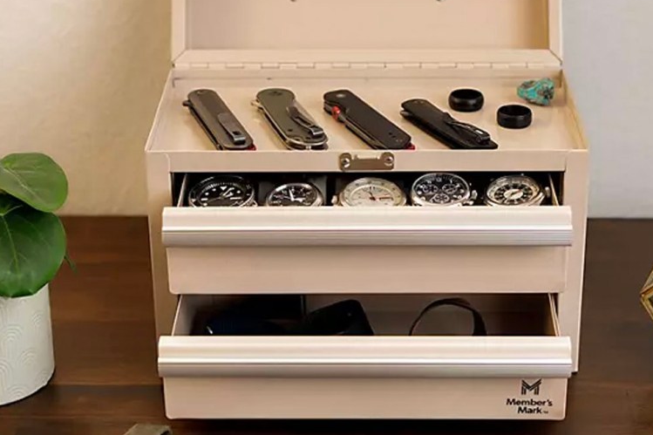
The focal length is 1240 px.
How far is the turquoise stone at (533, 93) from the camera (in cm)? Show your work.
Edges: (516, 92), (555, 92)
Actual size across the line of sight ~ 3.3 cm
Size in the image = 555 - 516 = 39 px
Depth = focal length * actual size / size in the image = 1240 * 3.3 / 39 = 104.9 cm
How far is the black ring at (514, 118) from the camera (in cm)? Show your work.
Edges: (496, 116), (532, 116)
Actual size across the line of sight ~ 2.9 cm
Size in the image = 532 - 496 = 36 px
Depth = focal length * actual size / size in the image = 1240 * 2.9 / 36 = 99.9 cm
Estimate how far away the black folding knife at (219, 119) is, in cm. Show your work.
Edges: (193, 90), (240, 150)
Actual size across the line of sight ~ 6.1 cm
Size in the image = sqrt((240 - 193)**2 + (150 - 90)**2) = 76 px
Depth = focal length * actual size / size in the image = 1240 * 6.1 / 76 = 99.5 cm
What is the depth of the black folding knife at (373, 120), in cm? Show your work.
Edges: (325, 92), (402, 149)
Actual size across the line of sight ~ 7.7 cm
Size in the image = sqrt((402 - 325)**2 + (149 - 92)**2) = 96 px
Depth = focal length * actual size / size in the image = 1240 * 7.7 / 96 = 99.5 cm
